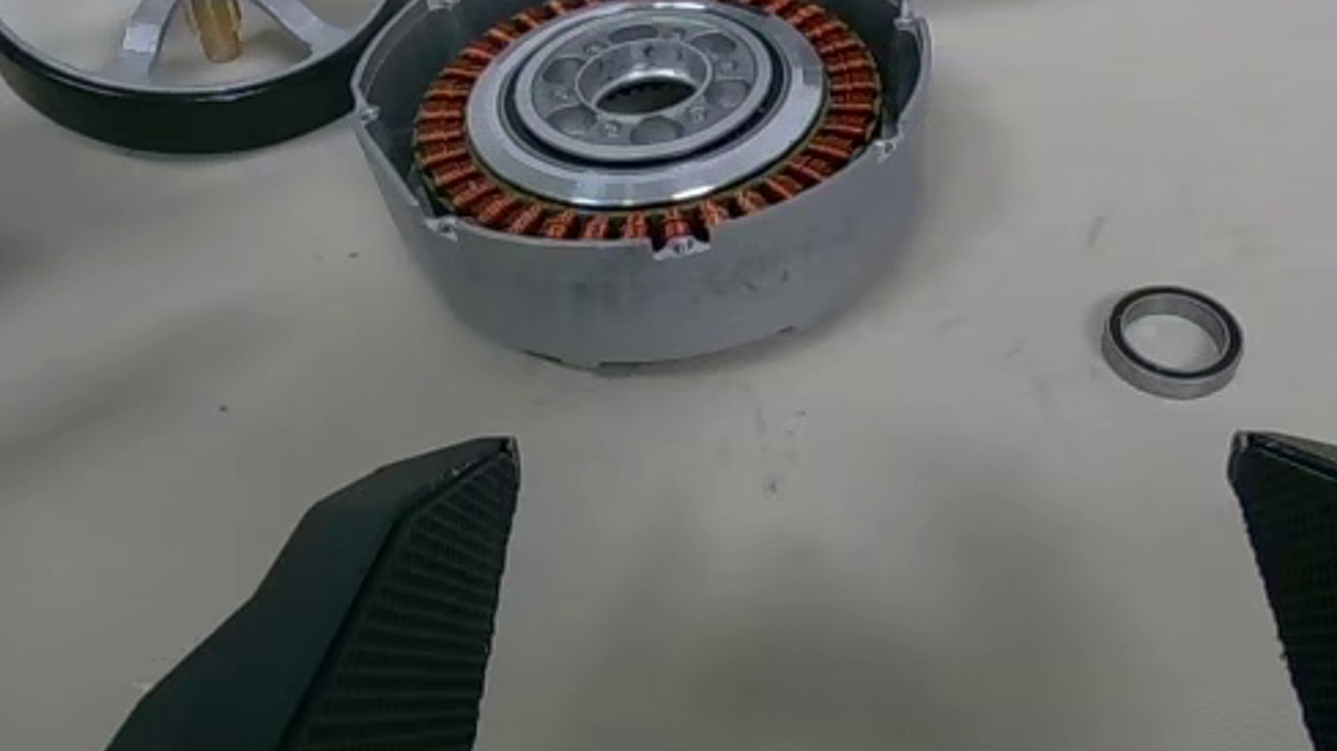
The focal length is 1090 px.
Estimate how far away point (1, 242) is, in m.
0.201
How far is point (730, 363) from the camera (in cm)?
17.0
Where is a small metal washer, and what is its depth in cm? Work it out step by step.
Location: (1160, 300)
Endpoints: (1109, 327), (1239, 359)
Size in pixels = √((1239 - 1109)² + (359 - 327)²) = 134 px
Real size ≈ 1.9 cm
Distance from the camera = focal length × real size / size in pixels = 1090 × 1.9 / 134 = 15.5 cm
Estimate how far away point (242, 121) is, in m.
0.207
